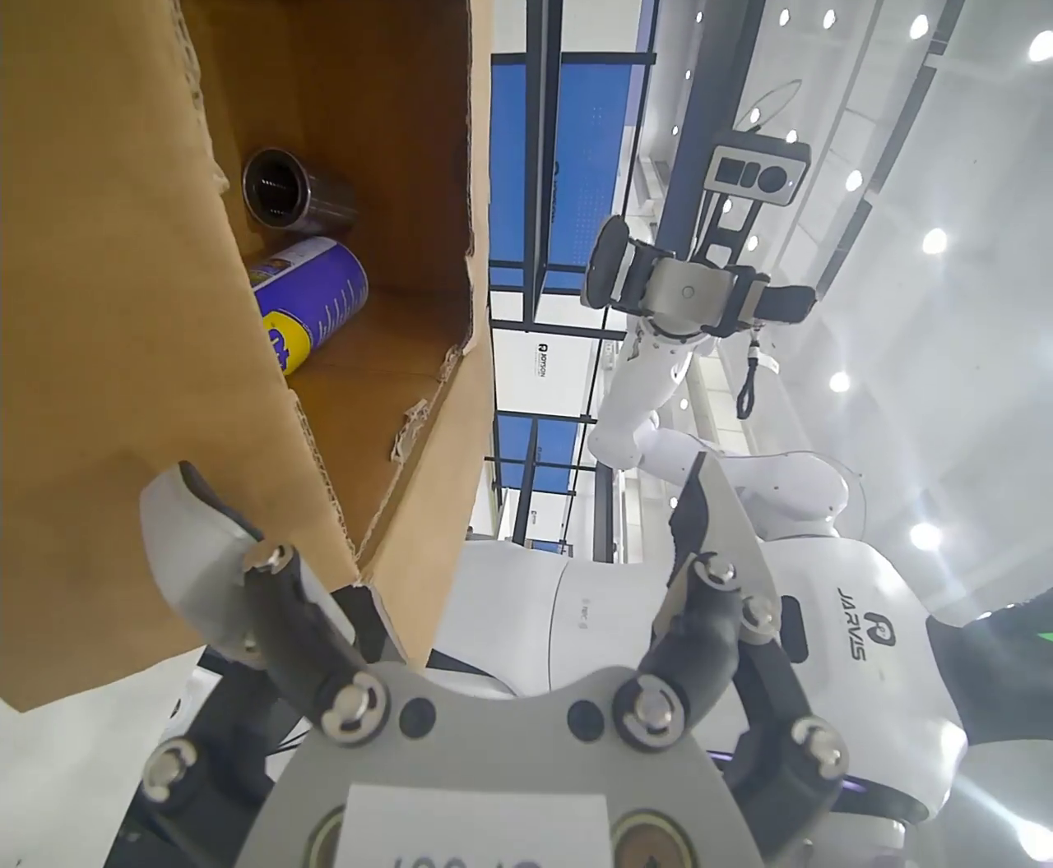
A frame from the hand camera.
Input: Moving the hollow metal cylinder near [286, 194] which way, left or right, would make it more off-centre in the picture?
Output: Left.
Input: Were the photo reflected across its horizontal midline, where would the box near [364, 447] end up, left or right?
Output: Left.
